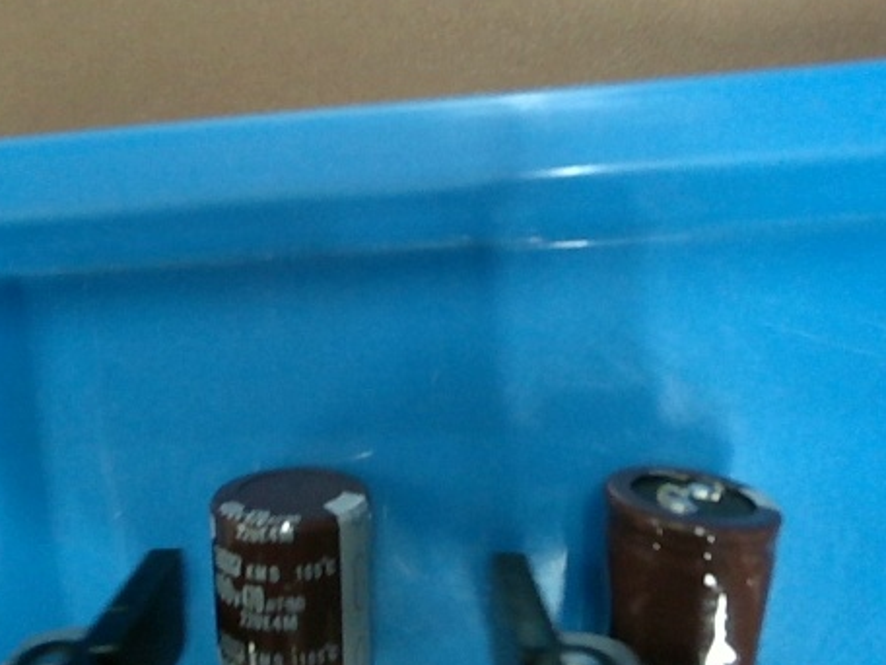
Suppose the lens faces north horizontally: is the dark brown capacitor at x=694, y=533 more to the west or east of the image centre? east
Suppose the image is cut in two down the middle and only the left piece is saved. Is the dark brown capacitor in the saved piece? no
